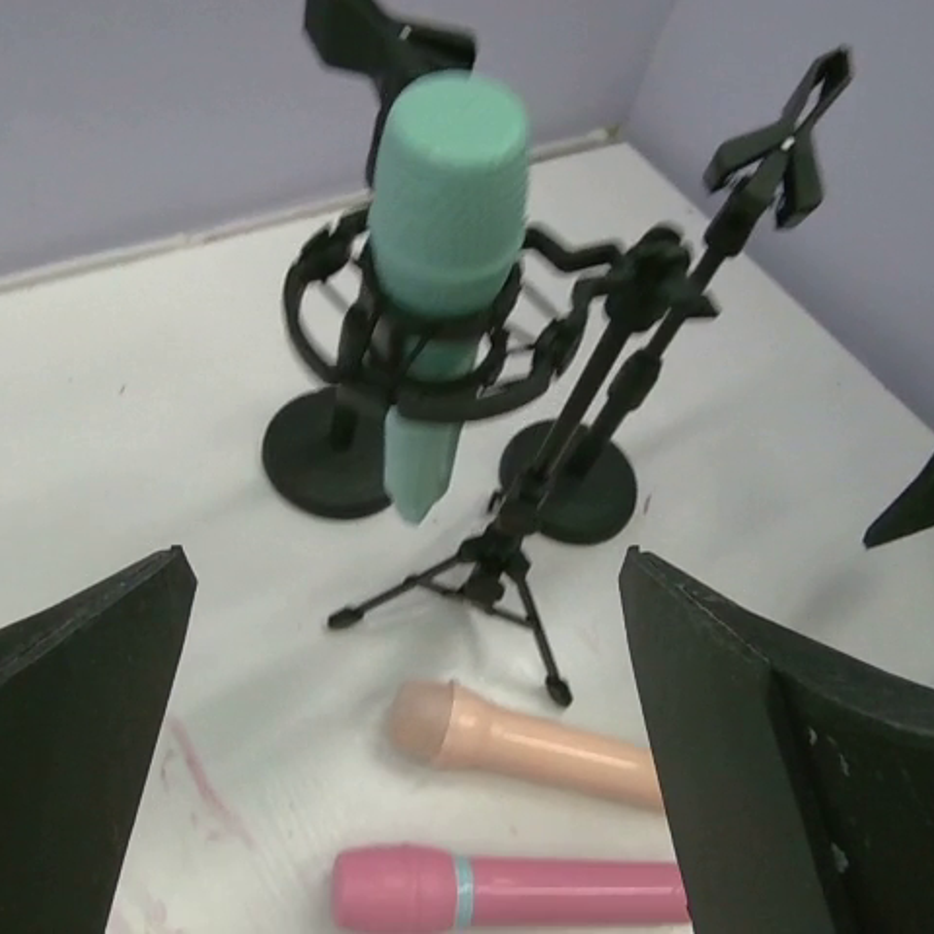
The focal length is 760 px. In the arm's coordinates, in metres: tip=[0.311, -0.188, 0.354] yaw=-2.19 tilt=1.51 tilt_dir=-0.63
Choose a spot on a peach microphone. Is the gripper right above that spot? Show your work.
Peach microphone: pixel (442, 724)
Spot straight below the gripper: (295, 864)
Offset right in the picture ~ 0.071 m
Offset up in the picture ~ 0.067 m
Picture right, in the arm's axes = (cos(yaw), sin(yaw)) = (cos(-2.19), sin(-2.19)) = (-0.580, -0.814)
Picture up, in the arm's axes = (-sin(yaw), cos(yaw)) = (0.814, -0.580)
Move = offset right * picture right + offset up * picture up = 0.071 * (-0.580, -0.814) + 0.067 * (0.814, -0.580) = (0.013, -0.097) m
Target = tip + move = (0.311, -0.188) + (0.013, -0.097) = (0.324, -0.285) m
Distance to move = sqrt(0.013**2 + (-0.097)**2) = 0.098 m
Lined up (within 0.02 m)? 0.098 >= 0.02, so no
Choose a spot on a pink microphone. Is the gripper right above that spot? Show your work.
Pink microphone: pixel (390, 890)
Spot straight below the gripper: (295, 864)
Offset right in the picture ~ 0.046 m
Offset up in the picture ~ -0.016 m
Picture right, in the arm's axes = (cos(yaw), sin(yaw)) = (cos(-2.19), sin(-2.19)) = (-0.580, -0.814)
Picture up, in the arm's axes = (-sin(yaw), cos(yaw)) = (0.814, -0.580)
Move = offset right * picture right + offset up * picture up = 0.046 * (-0.580, -0.814) + (-0.016) * (0.814, -0.580) = (-0.040, -0.028) m
Target = tip + move = (0.311, -0.188) + (-0.040, -0.028) = (0.271, -0.216) m
Distance to move = sqrt((-0.040)**2 + (-0.028)**2) = 0.049 m
Lined up (within 0.02 m)? 0.049 >= 0.02, so no
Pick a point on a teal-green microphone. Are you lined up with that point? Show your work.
Teal-green microphone: pixel (446, 218)
Spot straight below the gripper: (295, 864)
Offset right in the picture ~ 0.007 m
Offset up in the picture ~ 0.106 m
Picture right, in the arm's axes = (cos(yaw), sin(yaw)) = (cos(-2.19), sin(-2.19)) = (-0.580, -0.814)
Picture up, in the arm's axes = (-sin(yaw), cos(yaw)) = (0.814, -0.580)
Move = offset right * picture right + offset up * picture up = 0.007 * (-0.580, -0.814) + 0.106 * (0.814, -0.580) = (0.082, -0.067) m
Target = tip + move = (0.311, -0.188) + (0.082, -0.067) = (0.393, -0.255) m
Distance to move = sqrt(0.082**2 + (-0.067)**2) = 0.106 m
Lined up (within 0.02 m)? 0.106 >= 0.02, so no
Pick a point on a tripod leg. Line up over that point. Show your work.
Tripod leg: pixel (351, 613)
Spot straight below the gripper: (295, 864)
Offset right in the picture ~ 0.018 m
Offset up in the picture ~ 0.142 m
Picture right, in the arm's axes = (cos(yaw), sin(yaw)) = (cos(-2.19), sin(-2.19)) = (-0.580, -0.814)
Picture up, in the arm's axes = (-sin(yaw), cos(yaw)) = (0.814, -0.580)
Move = offset right * picture right + offset up * picture up = 0.018 * (-0.580, -0.814) + 0.142 * (0.814, -0.580) = (0.105, -0.097) m
Target = tip + move = (0.311, -0.188) + (0.105, -0.097) = (0.416, -0.285) m
Distance to move = sqrt(0.105**2 + (-0.097)**2) = 0.143 m
Lined up already (within 0.02 m)? 0.143 >= 0.02, so no
